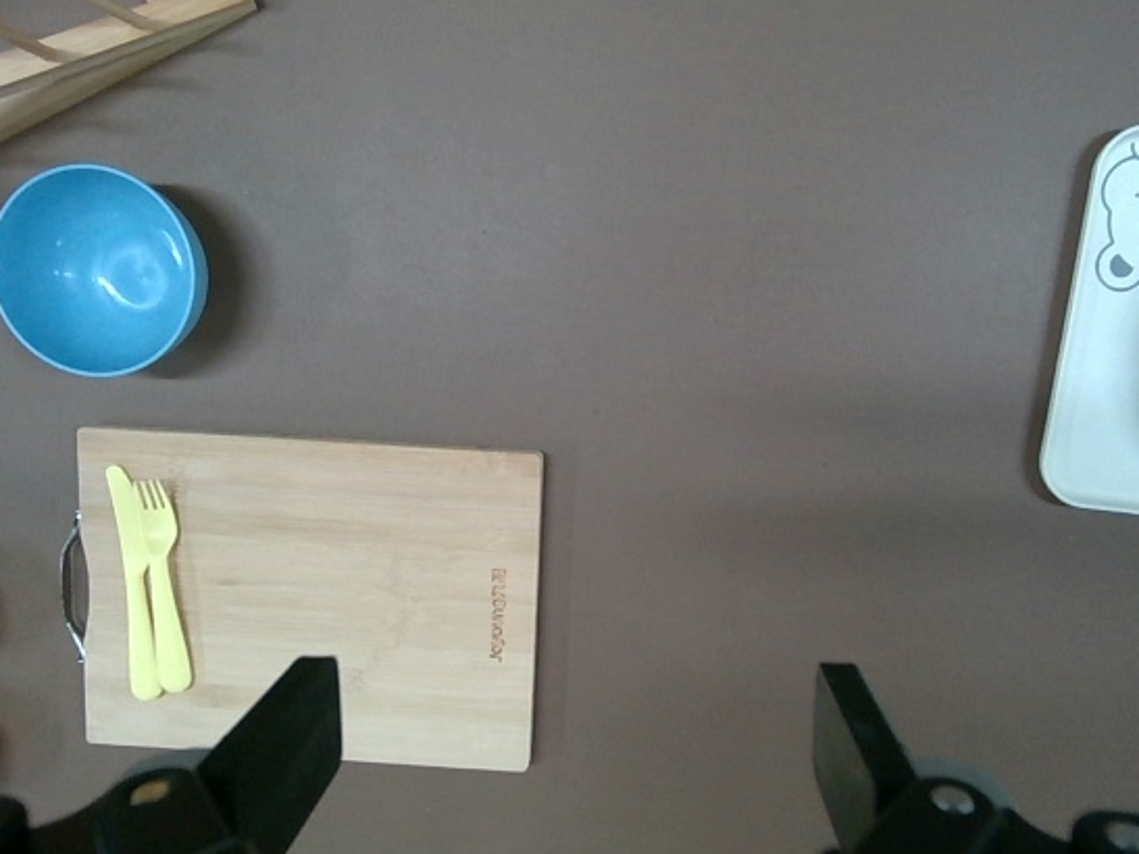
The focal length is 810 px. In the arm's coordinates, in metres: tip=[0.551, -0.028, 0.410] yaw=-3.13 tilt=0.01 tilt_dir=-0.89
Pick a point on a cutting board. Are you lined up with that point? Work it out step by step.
Cutting board: pixel (388, 559)
Going straight down, the gripper lands at: (619, 443)
Gap right in the picture ≈ -0.167 m
Gap up in the picture ≈ -0.080 m
Picture right, in the arm's axes = (cos(yaw), sin(yaw)) = (cos(-3.13), sin(-3.13)) = (-1.000, -0.012)
Picture up, in the arm's axes = (-sin(yaw), cos(yaw)) = (0.012, -1.000)
Move = gap right × picture right + gap up × picture up = -0.167 × (-1.000, -0.012) + (-0.080) × (0.012, -1.000) = (0.166, 0.082) m
Target = tip + move = (0.551, -0.028) + (0.166, 0.082) = (0.717, 0.054) m
Length of the move = √(0.166² + 0.082²) = 0.185 m
Lined up (within 0.02 m)? 0.185 ≥ 0.02, so no
